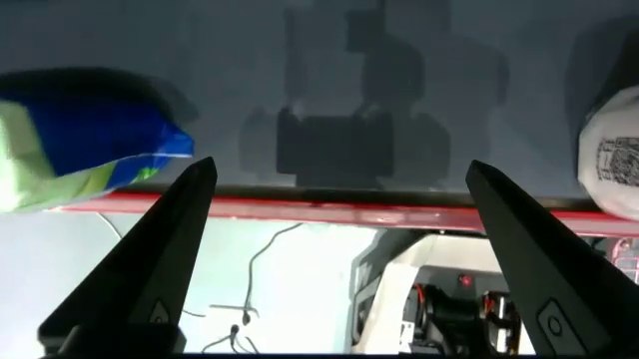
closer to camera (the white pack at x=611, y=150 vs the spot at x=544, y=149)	the white pack at x=611, y=150
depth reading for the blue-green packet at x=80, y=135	150 millimeters
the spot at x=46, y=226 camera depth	1162 millimeters
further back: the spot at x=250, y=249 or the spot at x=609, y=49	the spot at x=250, y=249
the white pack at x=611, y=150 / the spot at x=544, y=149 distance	33 millimeters
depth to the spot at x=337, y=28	208 millimeters
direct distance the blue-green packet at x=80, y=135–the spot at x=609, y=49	294 millimeters
